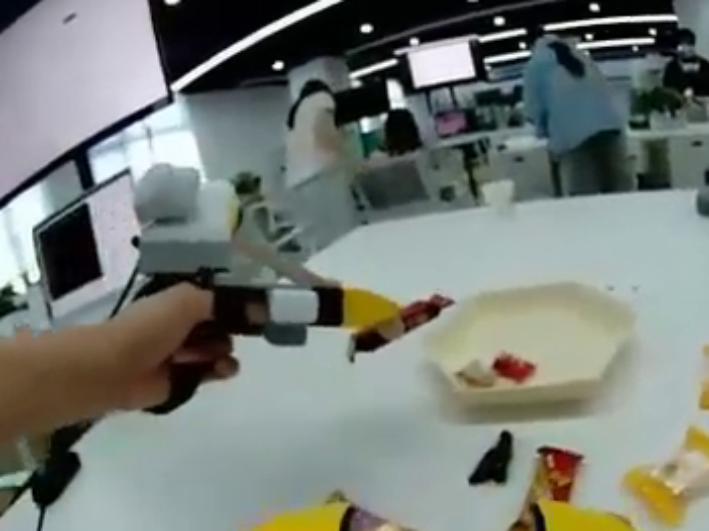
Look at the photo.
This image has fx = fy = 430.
Q1. I need to know: is the spot at pixel 273,154 over 2m from the camera?
A1. yes

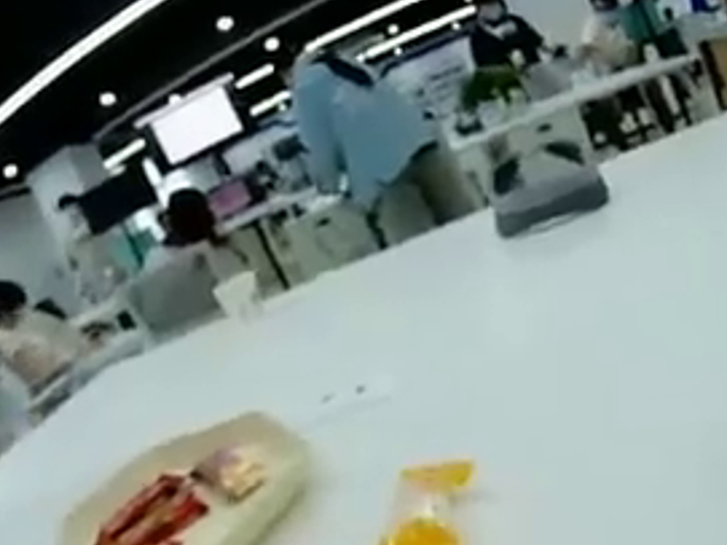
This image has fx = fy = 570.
Q2. I need to know: is the spot at pixel 52,183 over 2.1m from the camera?
A2. yes

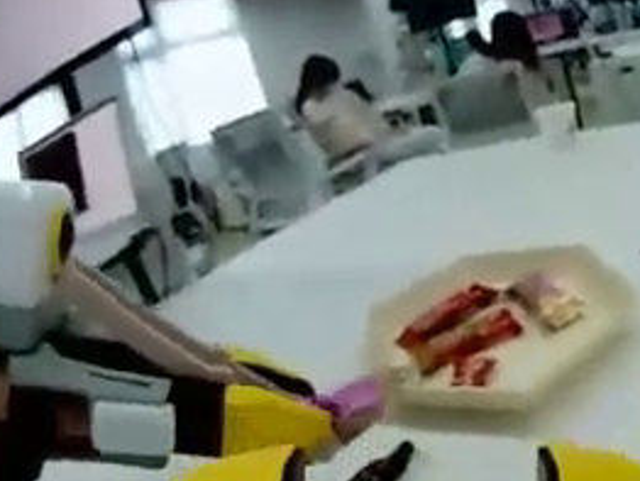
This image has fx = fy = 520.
Q3. I need to know: is the spot at pixel 494,223 over 0.9m from the camera?
A3. no

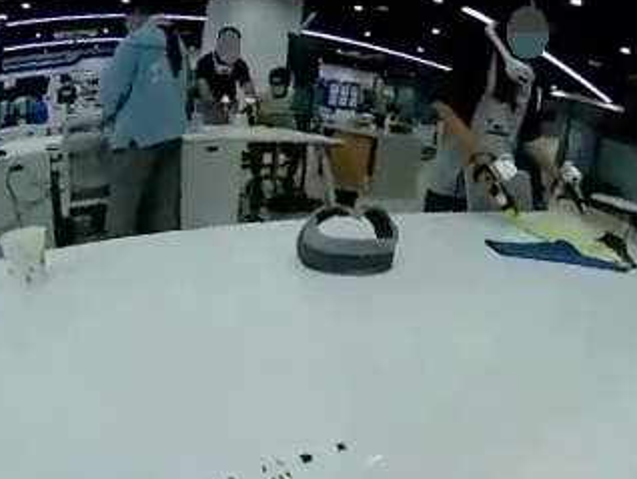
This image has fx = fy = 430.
Q4. I need to know: is the spot at pixel 373,183 over 10m from the camera?
A4. no

